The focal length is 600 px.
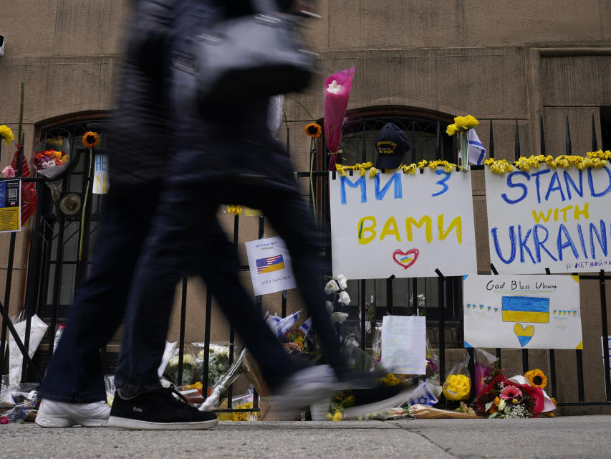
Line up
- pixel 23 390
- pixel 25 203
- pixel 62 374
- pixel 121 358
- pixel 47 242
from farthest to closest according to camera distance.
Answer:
pixel 47 242 → pixel 25 203 → pixel 23 390 → pixel 62 374 → pixel 121 358

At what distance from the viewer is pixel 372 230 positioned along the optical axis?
4067 millimetres

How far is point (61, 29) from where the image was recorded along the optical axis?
7327mm

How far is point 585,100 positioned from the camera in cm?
685

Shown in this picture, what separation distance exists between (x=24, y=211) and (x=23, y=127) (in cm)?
240

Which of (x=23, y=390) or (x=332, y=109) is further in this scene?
(x=332, y=109)

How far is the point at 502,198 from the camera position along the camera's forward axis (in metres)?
4.06

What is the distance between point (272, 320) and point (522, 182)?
195 centimetres

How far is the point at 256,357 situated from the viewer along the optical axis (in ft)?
6.39

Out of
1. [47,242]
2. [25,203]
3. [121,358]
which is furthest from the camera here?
[47,242]

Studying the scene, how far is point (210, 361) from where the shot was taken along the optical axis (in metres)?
4.80

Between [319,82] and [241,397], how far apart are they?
3.90 metres

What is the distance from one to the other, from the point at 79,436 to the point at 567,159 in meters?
3.42

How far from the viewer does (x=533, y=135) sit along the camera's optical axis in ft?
22.0

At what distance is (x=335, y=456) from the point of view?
5.32ft

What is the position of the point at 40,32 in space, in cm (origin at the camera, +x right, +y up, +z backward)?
(-324, 240, -733)

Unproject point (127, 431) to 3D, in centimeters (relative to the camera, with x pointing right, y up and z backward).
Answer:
(-65, -74, -219)

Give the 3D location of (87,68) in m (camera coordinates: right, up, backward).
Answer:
(-2.61, 1.92, -7.18)

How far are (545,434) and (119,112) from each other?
1.97 metres

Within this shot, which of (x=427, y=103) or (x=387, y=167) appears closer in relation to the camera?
(x=387, y=167)

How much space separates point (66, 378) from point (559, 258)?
3.09 metres

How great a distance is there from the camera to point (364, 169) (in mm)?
4134

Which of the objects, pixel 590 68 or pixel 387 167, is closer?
pixel 387 167
